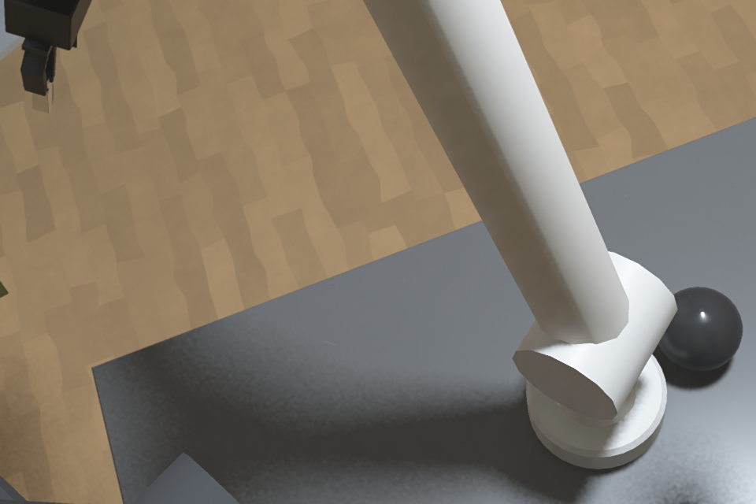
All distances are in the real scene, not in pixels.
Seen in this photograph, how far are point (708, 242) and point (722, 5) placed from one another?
52.47 inches

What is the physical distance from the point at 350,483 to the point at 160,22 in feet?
5.40

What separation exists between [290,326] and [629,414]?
30.2 cm

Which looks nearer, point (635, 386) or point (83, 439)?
point (635, 386)

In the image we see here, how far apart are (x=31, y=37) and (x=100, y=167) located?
1.36 meters

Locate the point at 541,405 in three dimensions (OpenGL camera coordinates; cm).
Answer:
(12.7, -12.0, -96.2)

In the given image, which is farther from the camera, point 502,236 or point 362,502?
point 362,502

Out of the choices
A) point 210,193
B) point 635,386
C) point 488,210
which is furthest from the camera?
point 210,193

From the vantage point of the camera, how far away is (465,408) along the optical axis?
1009 mm

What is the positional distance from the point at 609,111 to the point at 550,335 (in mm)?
1411

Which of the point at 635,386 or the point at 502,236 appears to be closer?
the point at 502,236

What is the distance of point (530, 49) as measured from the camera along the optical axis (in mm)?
2276

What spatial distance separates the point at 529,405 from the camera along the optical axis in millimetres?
967

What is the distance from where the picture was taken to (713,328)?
3.085ft

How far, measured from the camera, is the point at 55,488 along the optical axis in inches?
78.95

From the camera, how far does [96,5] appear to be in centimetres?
250.1

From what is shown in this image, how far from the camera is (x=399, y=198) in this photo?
216.7 centimetres

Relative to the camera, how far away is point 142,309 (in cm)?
214.1

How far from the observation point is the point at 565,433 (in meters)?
0.95

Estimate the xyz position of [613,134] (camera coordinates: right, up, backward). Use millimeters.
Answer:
(411, 206, -2160)

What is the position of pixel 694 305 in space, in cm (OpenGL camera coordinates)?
(24.3, -4.1, -94.9)

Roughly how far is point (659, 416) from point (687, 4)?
1487 millimetres

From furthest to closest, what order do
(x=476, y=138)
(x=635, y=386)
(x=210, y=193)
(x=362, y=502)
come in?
(x=210, y=193) → (x=362, y=502) → (x=635, y=386) → (x=476, y=138)
